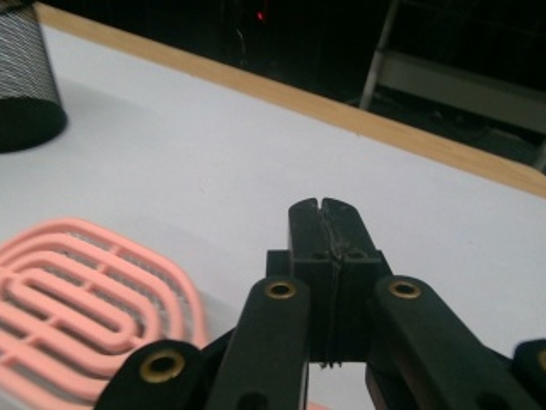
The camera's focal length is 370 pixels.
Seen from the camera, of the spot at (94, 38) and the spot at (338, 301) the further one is the spot at (94, 38).
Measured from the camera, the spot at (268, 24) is 169 centimetres away.
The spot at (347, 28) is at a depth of 154 centimetres.
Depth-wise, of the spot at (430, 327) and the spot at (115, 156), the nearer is the spot at (430, 327).
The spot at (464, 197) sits 31 centimetres from the camera.
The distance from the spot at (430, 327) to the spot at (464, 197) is 29 centimetres.
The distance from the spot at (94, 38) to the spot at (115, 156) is 32 centimetres.
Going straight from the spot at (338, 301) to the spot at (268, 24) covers 182 centimetres.
